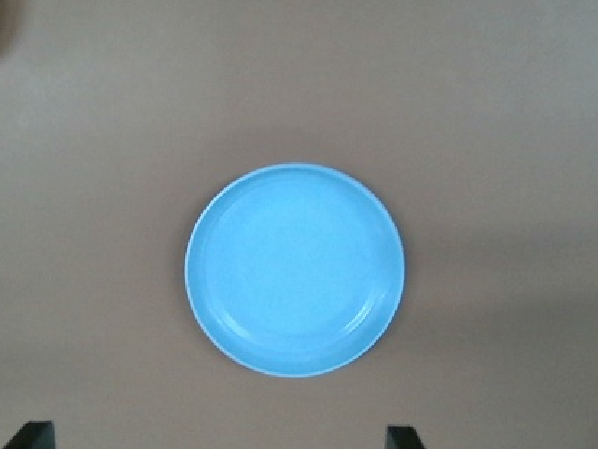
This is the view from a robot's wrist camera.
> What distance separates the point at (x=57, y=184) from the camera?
~20.1 in
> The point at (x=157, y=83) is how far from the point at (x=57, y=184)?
~5.3 in
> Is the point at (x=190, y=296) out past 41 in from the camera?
no
